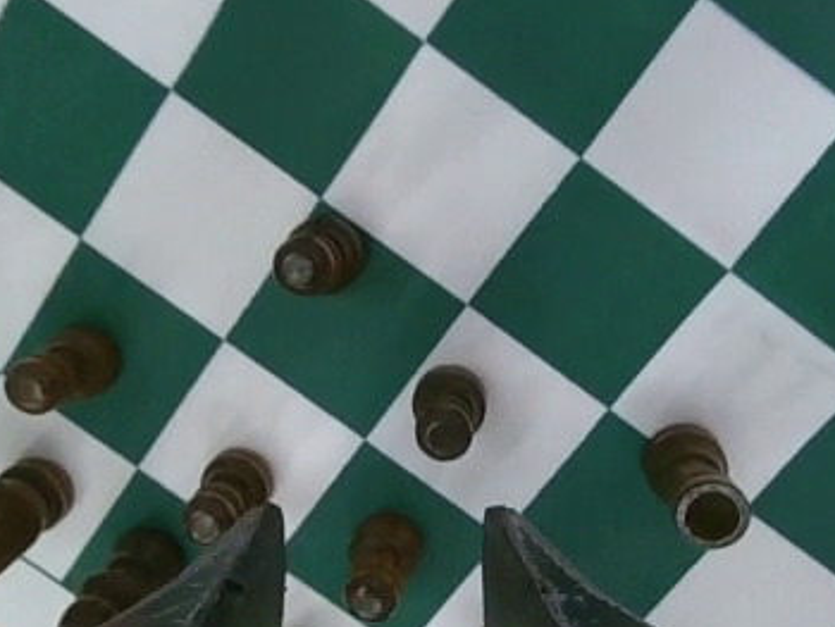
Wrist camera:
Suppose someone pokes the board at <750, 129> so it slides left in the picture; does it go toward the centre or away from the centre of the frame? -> toward the centre
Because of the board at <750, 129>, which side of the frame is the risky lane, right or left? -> right
